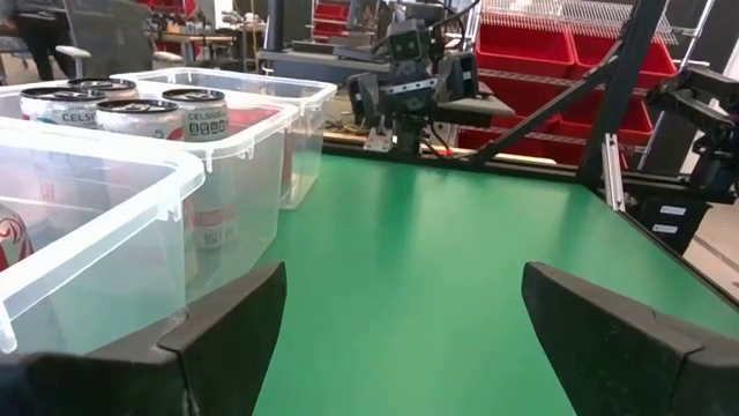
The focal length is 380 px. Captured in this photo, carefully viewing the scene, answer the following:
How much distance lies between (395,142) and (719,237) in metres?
2.896

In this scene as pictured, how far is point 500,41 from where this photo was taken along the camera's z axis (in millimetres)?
2418

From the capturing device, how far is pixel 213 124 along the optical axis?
0.343 metres

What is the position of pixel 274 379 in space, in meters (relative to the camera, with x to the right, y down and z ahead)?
(-0.070, 0.118, 0.262)

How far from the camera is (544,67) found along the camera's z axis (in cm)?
231.0

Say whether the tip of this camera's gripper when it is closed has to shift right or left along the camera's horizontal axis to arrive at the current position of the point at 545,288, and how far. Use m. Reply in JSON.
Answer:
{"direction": "right", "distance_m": 0.034}

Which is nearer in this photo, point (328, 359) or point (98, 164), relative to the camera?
point (98, 164)

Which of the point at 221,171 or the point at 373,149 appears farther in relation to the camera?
the point at 373,149

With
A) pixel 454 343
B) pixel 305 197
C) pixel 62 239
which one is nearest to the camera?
pixel 62 239

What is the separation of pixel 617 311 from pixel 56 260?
0.523 ft

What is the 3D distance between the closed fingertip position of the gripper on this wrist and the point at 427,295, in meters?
0.268

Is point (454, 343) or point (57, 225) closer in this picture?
point (57, 225)

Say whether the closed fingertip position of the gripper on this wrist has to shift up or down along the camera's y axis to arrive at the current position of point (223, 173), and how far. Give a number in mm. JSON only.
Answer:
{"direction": "up", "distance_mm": 46}

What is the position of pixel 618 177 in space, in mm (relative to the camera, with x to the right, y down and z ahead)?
(429, -60, 647)

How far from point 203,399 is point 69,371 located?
0.030 meters

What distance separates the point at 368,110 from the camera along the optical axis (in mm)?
562

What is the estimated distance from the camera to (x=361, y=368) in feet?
0.916

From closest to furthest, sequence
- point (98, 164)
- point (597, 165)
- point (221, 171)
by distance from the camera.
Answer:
1. point (98, 164)
2. point (221, 171)
3. point (597, 165)

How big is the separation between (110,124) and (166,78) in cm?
32.2

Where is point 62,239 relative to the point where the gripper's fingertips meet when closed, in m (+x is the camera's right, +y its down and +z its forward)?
(-0.119, -0.009, 0.021)

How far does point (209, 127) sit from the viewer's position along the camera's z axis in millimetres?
342

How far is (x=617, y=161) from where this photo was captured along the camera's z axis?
2.164ft

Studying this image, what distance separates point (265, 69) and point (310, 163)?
0.757 m

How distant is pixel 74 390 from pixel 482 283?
1.276 feet

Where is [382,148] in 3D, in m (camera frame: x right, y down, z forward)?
(0.020, -0.127, 0.757)

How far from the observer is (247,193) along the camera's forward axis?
32.4 cm

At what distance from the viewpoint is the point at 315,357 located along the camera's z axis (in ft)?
0.933
